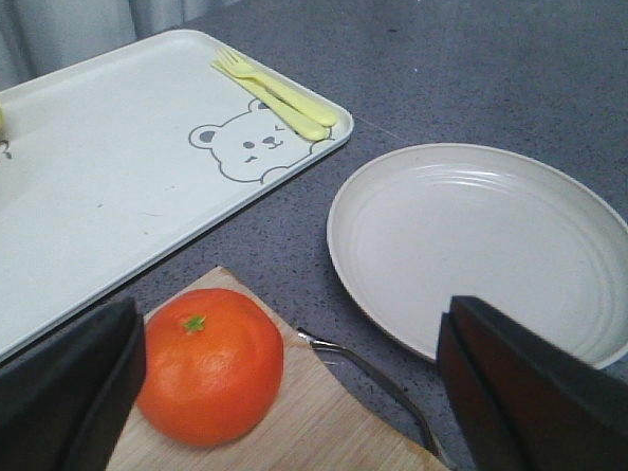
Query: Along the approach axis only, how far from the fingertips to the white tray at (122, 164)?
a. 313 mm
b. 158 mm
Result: a.
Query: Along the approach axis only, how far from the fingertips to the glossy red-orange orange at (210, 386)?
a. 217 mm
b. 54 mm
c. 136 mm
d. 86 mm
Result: d.
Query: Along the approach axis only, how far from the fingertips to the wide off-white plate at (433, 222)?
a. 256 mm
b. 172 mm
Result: a.
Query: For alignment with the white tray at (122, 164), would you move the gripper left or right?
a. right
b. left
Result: b.
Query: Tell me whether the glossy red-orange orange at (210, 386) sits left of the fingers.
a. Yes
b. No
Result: a.
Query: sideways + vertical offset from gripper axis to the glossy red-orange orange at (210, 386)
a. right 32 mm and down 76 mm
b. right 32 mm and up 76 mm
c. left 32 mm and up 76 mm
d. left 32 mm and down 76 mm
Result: d.
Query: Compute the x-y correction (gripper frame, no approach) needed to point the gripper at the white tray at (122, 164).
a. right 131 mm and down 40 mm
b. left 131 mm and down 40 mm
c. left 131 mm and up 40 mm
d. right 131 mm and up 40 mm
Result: b.
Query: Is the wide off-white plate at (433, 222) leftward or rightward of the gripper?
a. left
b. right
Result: b.
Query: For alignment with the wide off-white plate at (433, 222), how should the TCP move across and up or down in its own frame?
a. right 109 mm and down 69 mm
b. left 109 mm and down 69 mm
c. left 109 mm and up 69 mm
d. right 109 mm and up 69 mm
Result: a.
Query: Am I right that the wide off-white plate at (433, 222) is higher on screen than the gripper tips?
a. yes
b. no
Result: a.
